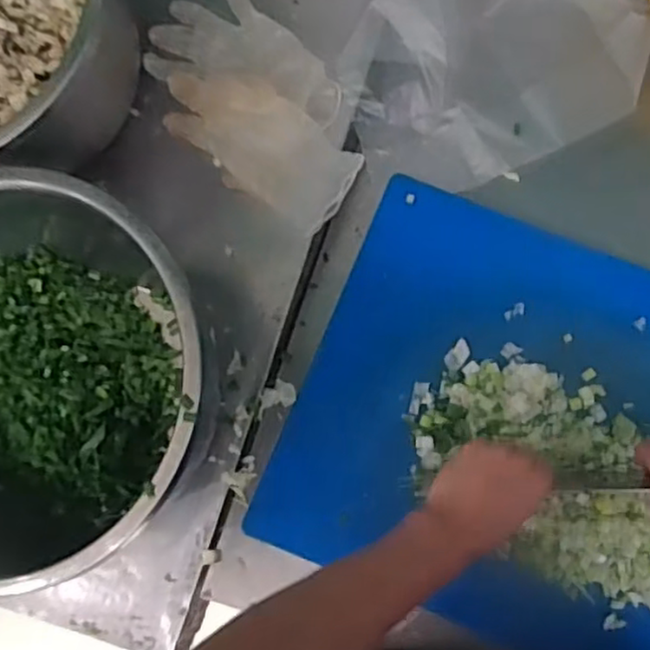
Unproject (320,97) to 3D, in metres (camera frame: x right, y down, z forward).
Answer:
(0.006, -0.205, 0.676)

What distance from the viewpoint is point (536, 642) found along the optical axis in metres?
0.51

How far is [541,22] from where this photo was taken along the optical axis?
67.9 cm

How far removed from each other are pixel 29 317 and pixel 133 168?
194 millimetres

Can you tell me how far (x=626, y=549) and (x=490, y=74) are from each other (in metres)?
0.47

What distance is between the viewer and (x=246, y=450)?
63.9 centimetres

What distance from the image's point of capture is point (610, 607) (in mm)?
500

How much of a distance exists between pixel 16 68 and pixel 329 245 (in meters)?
0.30

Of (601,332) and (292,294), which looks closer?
(601,332)

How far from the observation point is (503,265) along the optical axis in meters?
0.61

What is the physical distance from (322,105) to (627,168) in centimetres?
29.4

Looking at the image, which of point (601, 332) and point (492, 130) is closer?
point (601, 332)

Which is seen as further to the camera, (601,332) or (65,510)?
(65,510)

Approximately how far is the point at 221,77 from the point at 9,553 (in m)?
0.46

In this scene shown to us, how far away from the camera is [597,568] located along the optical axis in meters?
0.51

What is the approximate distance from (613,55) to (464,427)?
1.312 ft

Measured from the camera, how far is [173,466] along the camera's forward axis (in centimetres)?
49.8

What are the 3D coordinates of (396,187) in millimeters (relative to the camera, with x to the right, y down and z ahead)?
(73, -124, 648)

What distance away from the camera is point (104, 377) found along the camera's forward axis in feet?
2.08

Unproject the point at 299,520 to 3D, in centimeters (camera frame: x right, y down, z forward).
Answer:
(-1.9, 17.4, 58.8)

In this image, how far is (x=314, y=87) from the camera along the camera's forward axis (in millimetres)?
675
